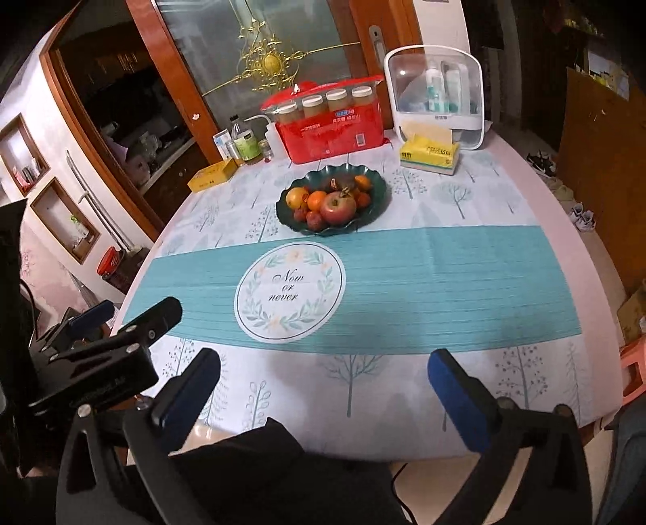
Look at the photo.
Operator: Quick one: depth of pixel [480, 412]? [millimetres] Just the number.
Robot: 65
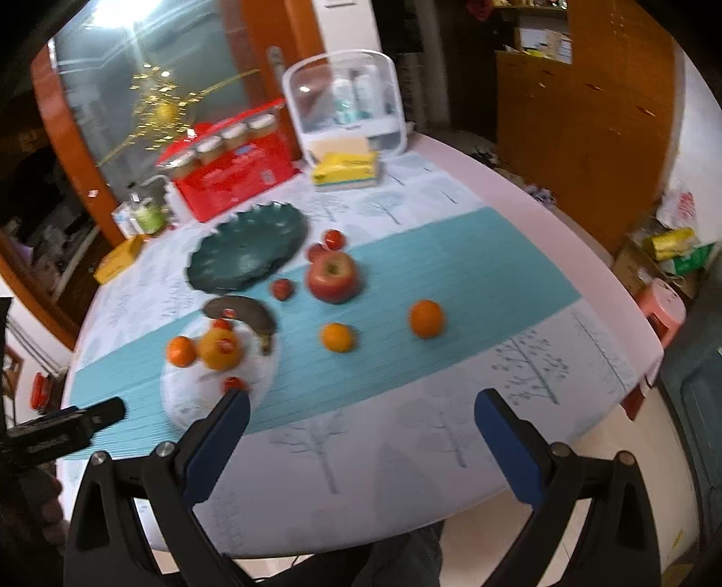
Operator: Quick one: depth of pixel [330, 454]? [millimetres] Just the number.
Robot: 239
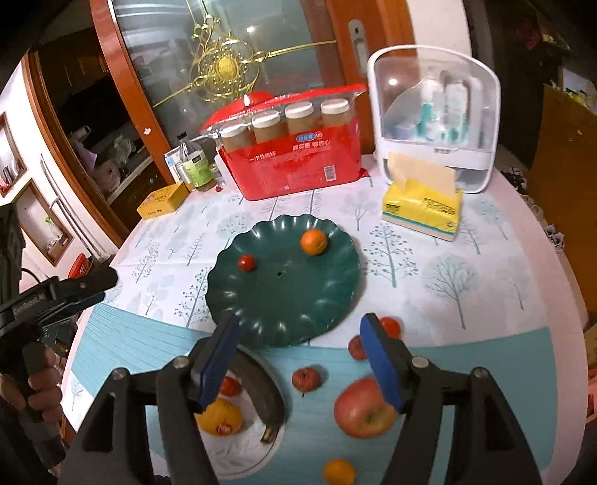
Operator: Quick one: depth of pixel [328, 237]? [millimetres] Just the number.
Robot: 369
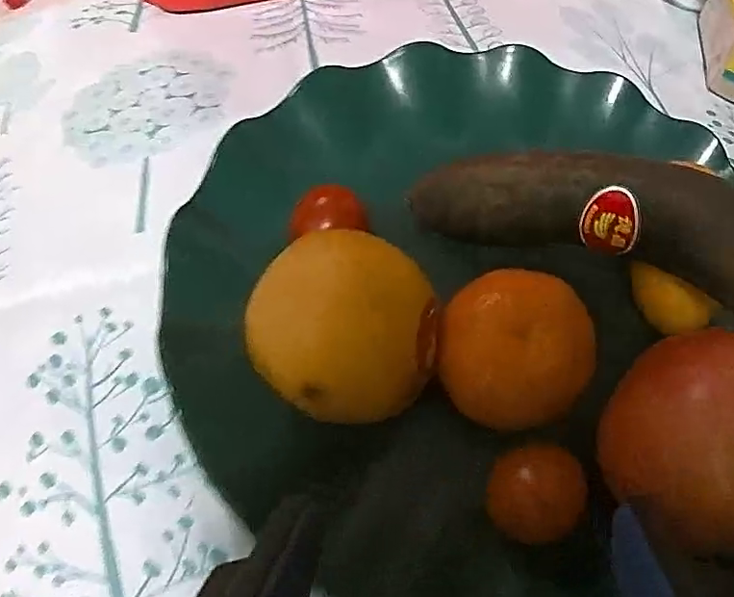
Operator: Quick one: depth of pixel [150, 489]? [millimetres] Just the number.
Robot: 168
